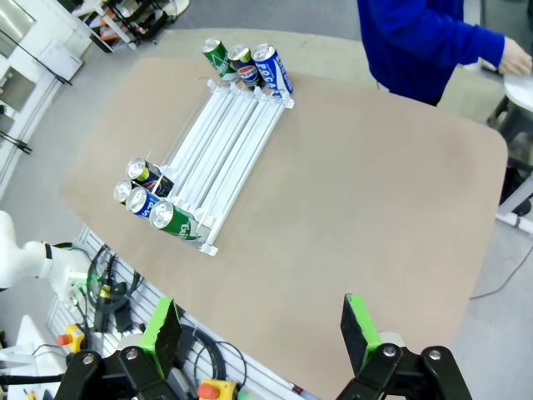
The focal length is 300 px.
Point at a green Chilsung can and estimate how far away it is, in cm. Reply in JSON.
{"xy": [213, 49], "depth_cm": 62.8}
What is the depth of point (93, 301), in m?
0.834
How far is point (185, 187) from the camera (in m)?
0.678
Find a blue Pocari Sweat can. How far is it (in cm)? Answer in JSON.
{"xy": [265, 56], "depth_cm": 56.3}
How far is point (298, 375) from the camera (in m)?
0.474
